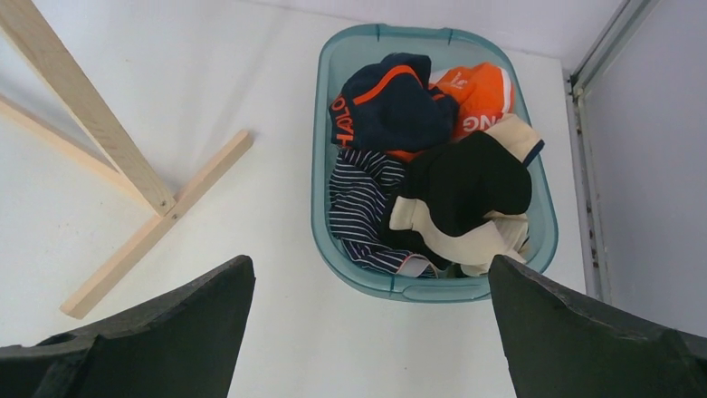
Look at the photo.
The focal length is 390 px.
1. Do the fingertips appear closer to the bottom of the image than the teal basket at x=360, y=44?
Yes.
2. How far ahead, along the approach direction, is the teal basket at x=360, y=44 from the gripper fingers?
415 millimetres forward.
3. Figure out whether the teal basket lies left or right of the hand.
Left for the teal basket.
